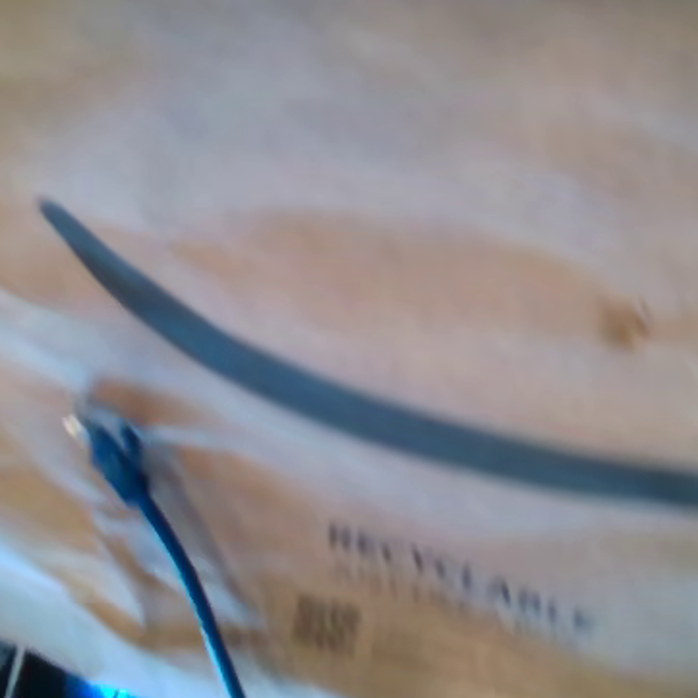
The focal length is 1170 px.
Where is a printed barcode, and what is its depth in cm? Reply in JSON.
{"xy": [325, 625], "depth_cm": 41.9}
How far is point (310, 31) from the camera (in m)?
0.253
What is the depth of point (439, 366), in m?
0.311
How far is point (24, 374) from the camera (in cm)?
37.4
